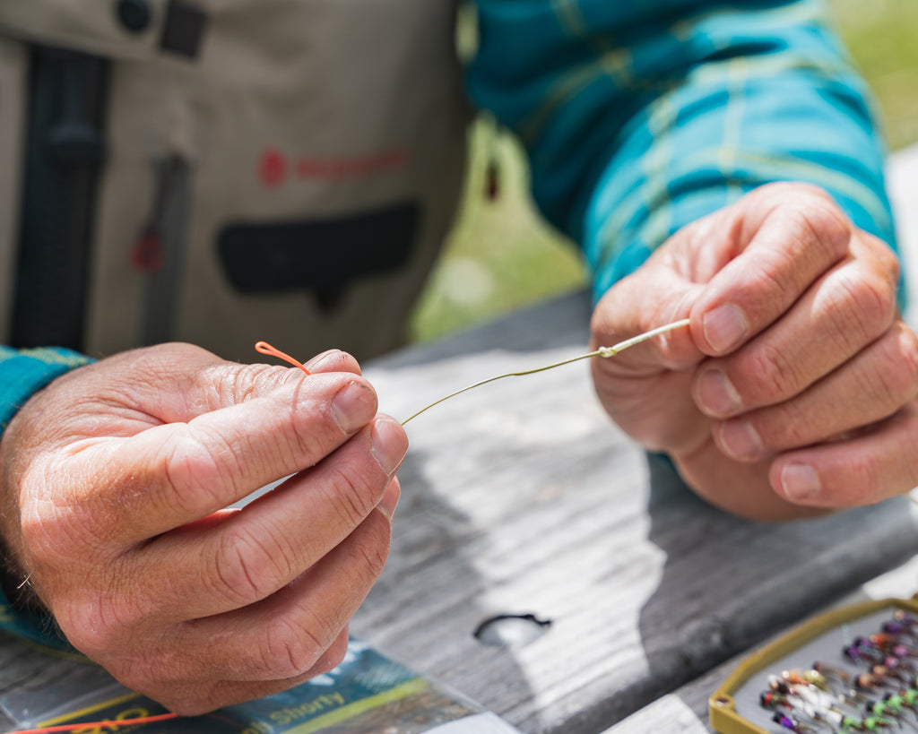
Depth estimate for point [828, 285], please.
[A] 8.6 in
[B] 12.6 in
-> [B] 12.6 in
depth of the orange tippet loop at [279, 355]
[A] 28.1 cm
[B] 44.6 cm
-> [A] 28.1 cm
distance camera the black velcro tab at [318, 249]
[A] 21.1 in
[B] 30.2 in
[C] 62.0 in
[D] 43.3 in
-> [A] 21.1 in
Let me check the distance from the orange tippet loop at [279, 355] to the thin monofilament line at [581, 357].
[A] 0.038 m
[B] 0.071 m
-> [B] 0.071 m
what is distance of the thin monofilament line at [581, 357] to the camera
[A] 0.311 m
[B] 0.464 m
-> [A] 0.311 m
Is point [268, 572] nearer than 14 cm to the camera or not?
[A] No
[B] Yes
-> [A] No
